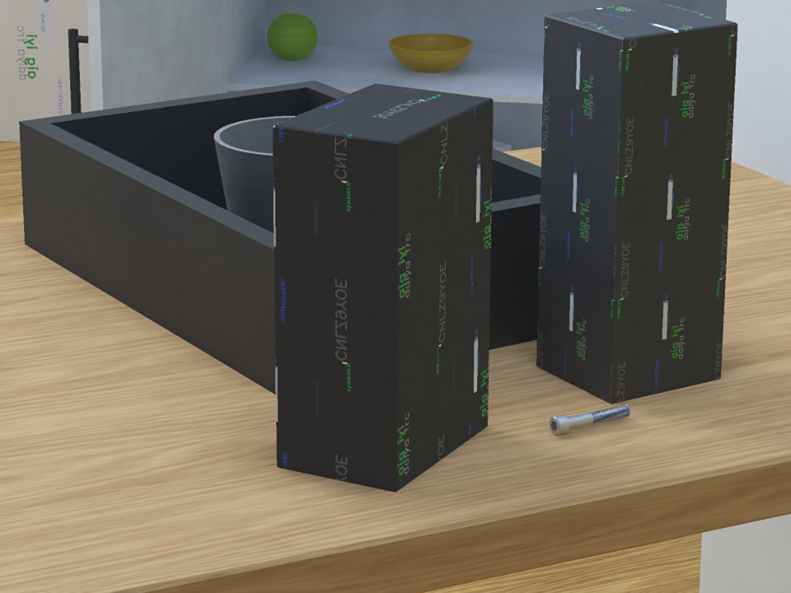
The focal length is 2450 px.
3D distance between the surface at x=145, y=165 and the box at x=634, y=198: 40 cm.
deeper of the surface at x=732, y=240 and the bolt at x=587, y=418: The surface at x=732, y=240.
dist the surface at x=733, y=23 to the surface at x=285, y=276: 26 cm.
the box at x=634, y=198 camera depth: 117 cm.
nearer the camera, the surface at x=285, y=276 or the surface at x=84, y=218: The surface at x=285, y=276.
the surface at x=733, y=23 depth estimate: 118 cm.
the surface at x=751, y=385 camera depth: 123 cm.
